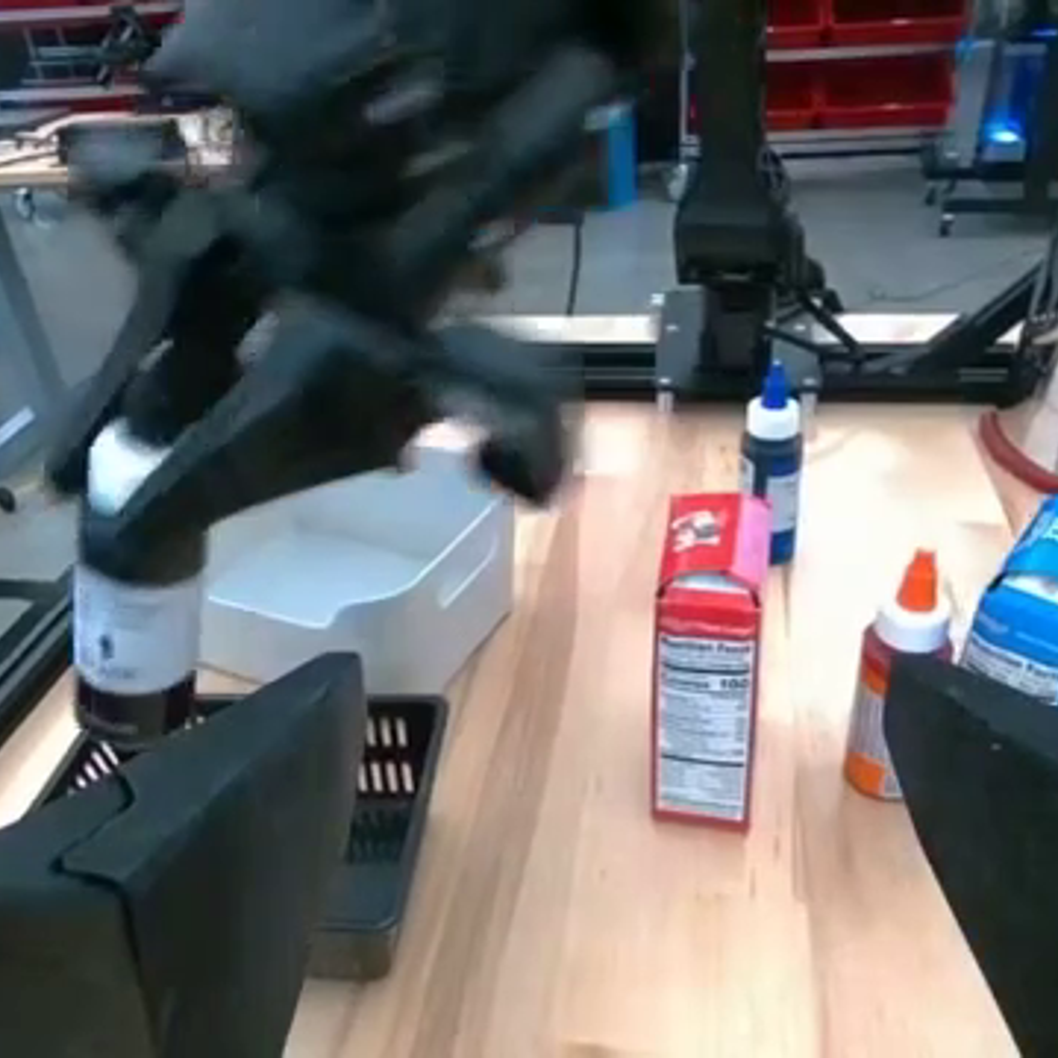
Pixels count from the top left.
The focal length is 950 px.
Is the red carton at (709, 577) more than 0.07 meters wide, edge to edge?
No
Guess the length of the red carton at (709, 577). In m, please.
I'd say 0.136 meters.
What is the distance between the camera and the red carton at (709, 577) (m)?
The red carton at (709, 577) sits about 0.342 meters away.
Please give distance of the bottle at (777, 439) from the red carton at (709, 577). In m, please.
About 0.197 meters.
